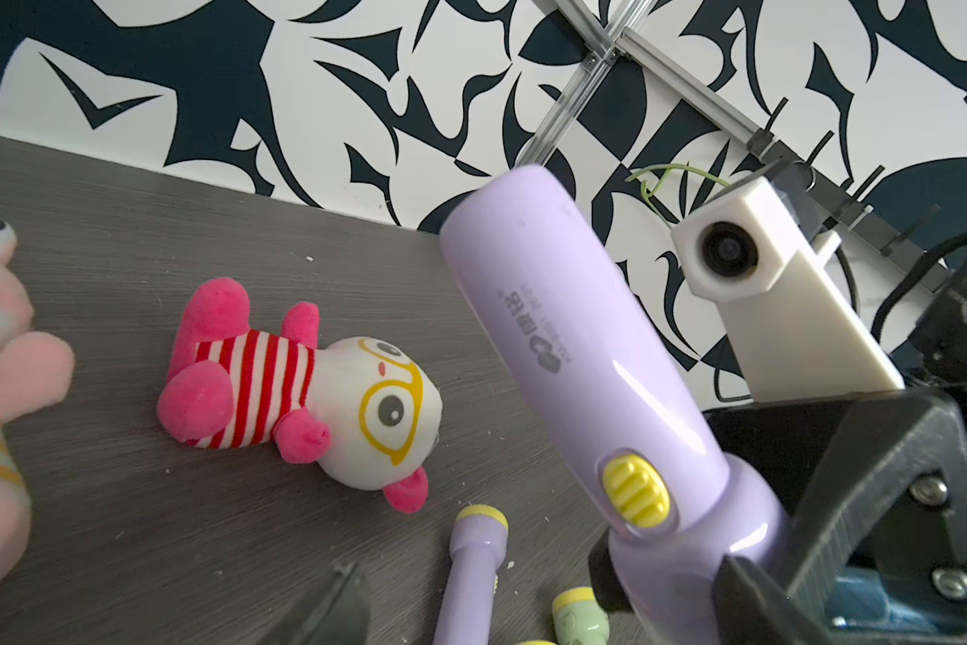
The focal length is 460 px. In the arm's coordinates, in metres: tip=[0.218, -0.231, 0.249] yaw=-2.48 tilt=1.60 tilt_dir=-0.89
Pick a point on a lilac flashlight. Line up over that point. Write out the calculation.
Lilac flashlight: at (688, 505)
Spot straight below the gripper: below the picture
Gap right in the picture ~ 0.022 m
Gap up in the picture ~ 0.011 m
Picture right, in the arm's axes = (cos(yaw), sin(yaw)) = (cos(-2.48), sin(-2.48)) = (-0.789, -0.614)
Picture up, in the arm's axes = (-sin(yaw), cos(yaw)) = (0.614, -0.789)
Move = gap right * picture right + gap up * picture up = 0.022 * (-0.789, -0.614) + 0.011 * (0.614, -0.789) = (-0.011, -0.022) m
New position = tip + move = (0.218, -0.231) + (-0.011, -0.022) = (0.207, -0.253) m
Distance to move = sqrt((-0.011)**2 + (-0.022)**2) = 0.025 m
Already lined up (within 0.02 m)? 0.025 >= 0.02, so no
